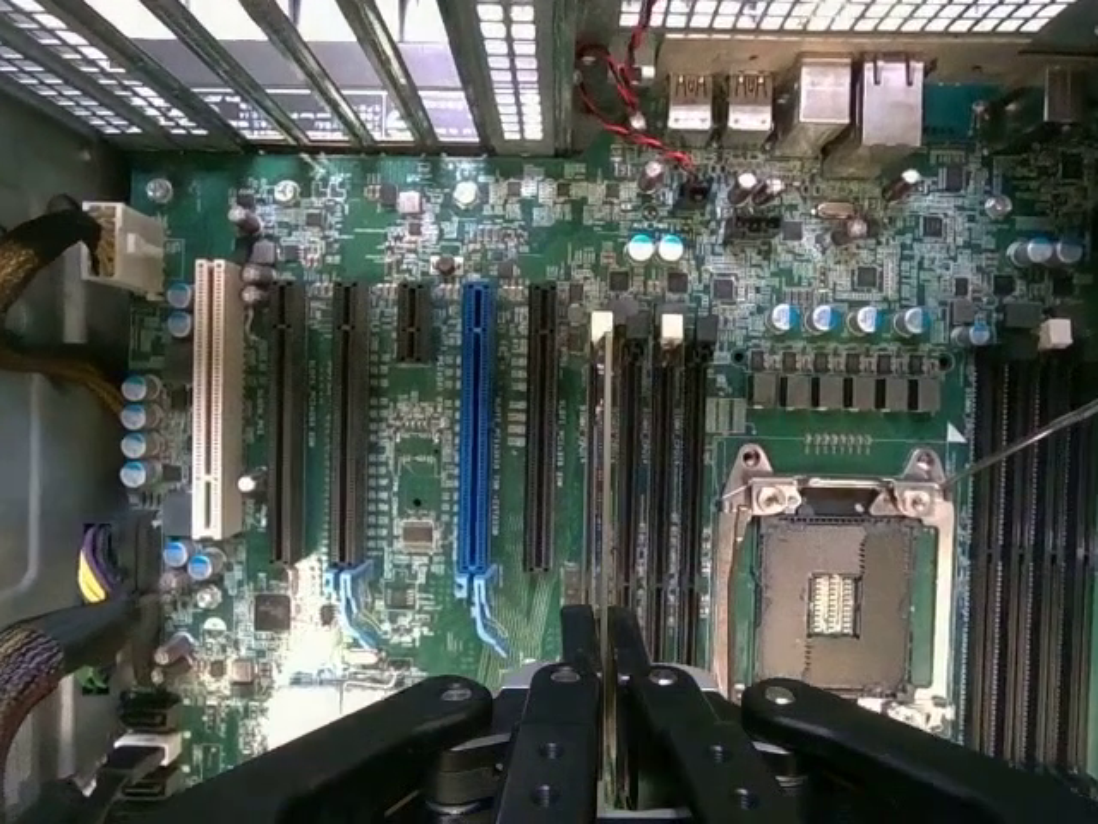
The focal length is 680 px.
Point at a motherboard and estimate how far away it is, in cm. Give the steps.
Pixel: (452, 399)
Endpoints: (128, 457), (974, 412)
Apparent span = sqrt((974 - 128)**2 + (457 - 412)**2) = 847 px
Actual span ~ 27.2 cm
Distance from the camera = focal length * actual span / apparent span = 680 * 27.2 / 847 = 21.8 cm
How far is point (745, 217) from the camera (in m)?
0.207
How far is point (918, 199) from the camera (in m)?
0.215
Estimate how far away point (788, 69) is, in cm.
19.4
